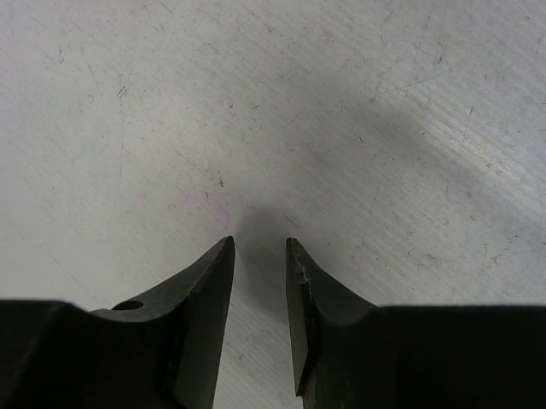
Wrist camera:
The depth at point (277, 174) is 14.6 cm.
Point (360, 107) lies at roughly 13.0 cm from the camera.
In the real scene, point (313, 250) and point (221, 225) are separated by 4.5 cm, point to point.
Seen from the camera, of point (26, 175) and point (313, 250) the further one is point (26, 175).
The camera sees point (221, 225) at a depth of 15.9 cm.
In camera coordinates, point (193, 32) has a depth of 14.4 cm.
Point (54, 260) is at a depth of 19.7 cm.
